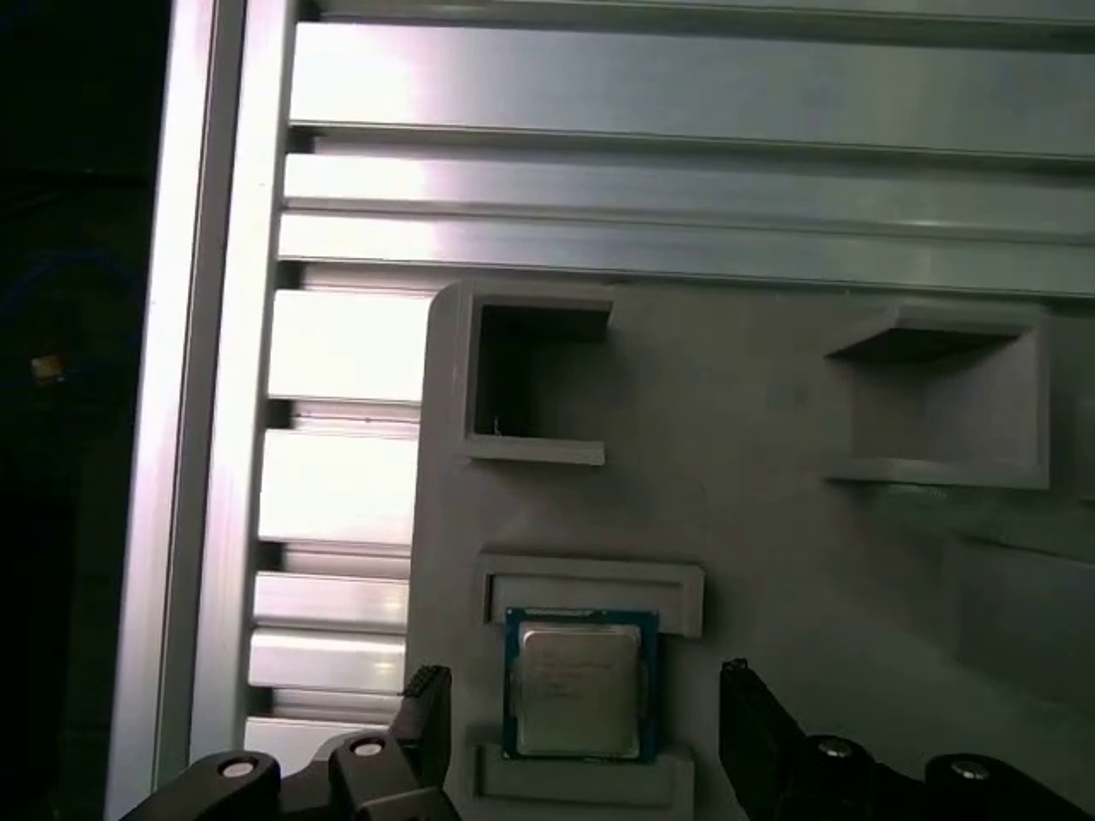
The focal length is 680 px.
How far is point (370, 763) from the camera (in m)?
0.100
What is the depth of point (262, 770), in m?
0.097
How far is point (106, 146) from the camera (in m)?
1.077
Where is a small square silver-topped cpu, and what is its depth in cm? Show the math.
Pixel: (575, 674)
Endpoints: (574, 755), (578, 623)
Size in pixels = √((578 - 574)² + (755 - 623)²) = 132 px
Actual size ≈ 3.2 cm
Depth = focal length × actual size / size in pixels = 680 × 3.2 / 132 = 16.5 cm
